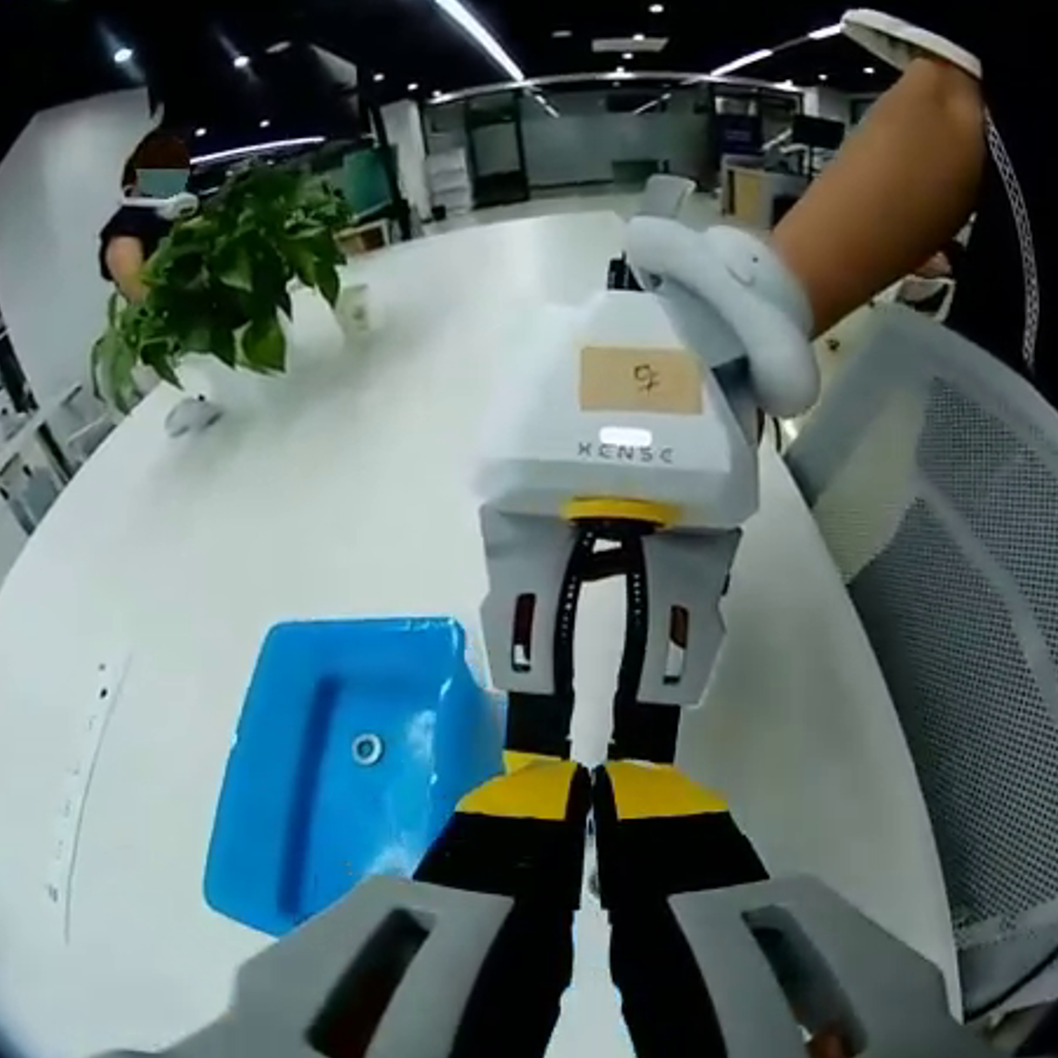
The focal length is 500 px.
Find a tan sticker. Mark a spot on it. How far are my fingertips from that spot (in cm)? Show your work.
Where the fingertips would meet: pixel (601, 772), depth ≈ 11.6 cm
Tan sticker: pixel (627, 378), depth ≈ 9.7 cm
Forward = object depth − fingertip depth = 9.7 − 11.6 = -1.9 cm
Right of the fingertips ≈ 0.5 cm
Down from the fingertips ≈ -9.1 cm
Straight-line distance = √(forward² + right² + down²) = √((-1.9)² + 0.5² + (-9.1)²) = 9.3 cm
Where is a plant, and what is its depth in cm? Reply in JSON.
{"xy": [219, 277], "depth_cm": 36.5}
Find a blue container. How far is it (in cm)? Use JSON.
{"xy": [371, 730], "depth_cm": 24.6}
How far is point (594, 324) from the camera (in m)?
0.101
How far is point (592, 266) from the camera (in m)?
0.852
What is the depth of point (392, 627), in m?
0.235
